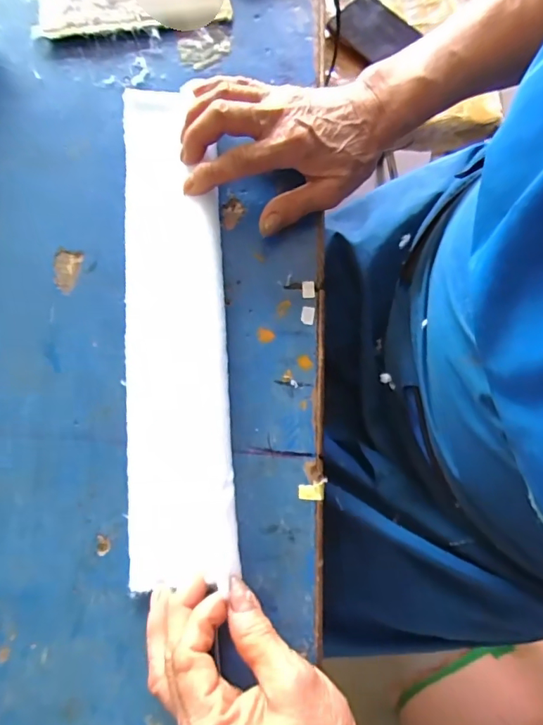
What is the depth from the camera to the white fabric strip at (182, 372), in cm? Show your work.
Opposite edges: (172, 93), (185, 581)
True size across the view ~ 31.9 cm
Apparent size = sqrt((185 - 172)**2 + (581 - 93)**2) = 488 px
Focal length ~ 450 px
Depth = focal length * true size / apparent size = 450 * 31.9 / 488 = 29.4 cm
